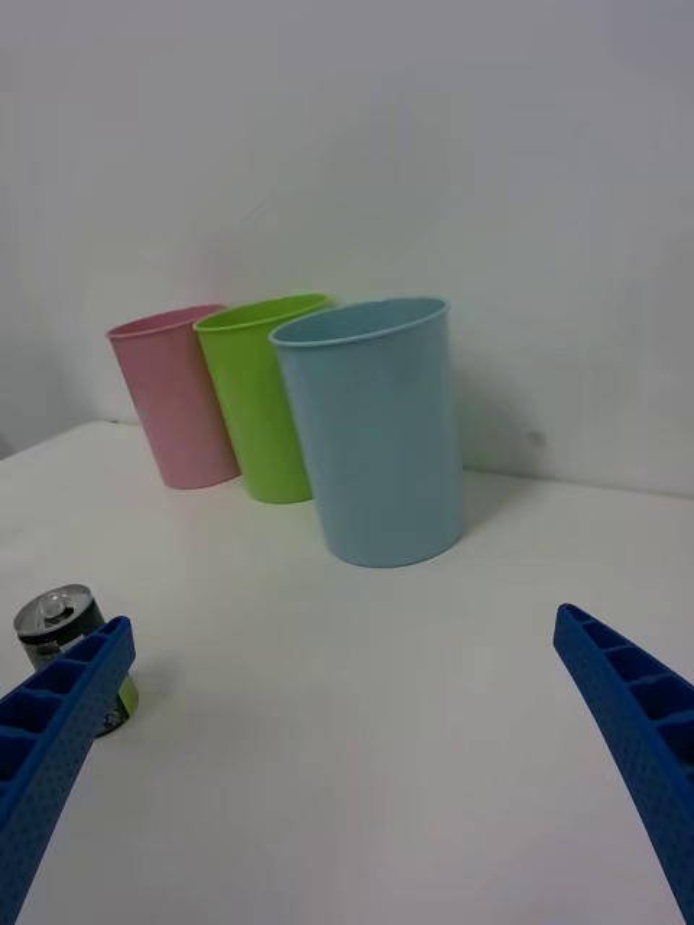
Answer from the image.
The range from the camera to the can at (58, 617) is 0.38 metres.
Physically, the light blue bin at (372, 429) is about 0.27 metres in length.
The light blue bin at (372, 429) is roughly 0.15 metres across.
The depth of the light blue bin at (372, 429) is 0.48 metres.
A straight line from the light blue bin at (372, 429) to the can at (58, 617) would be 0.27 metres long.
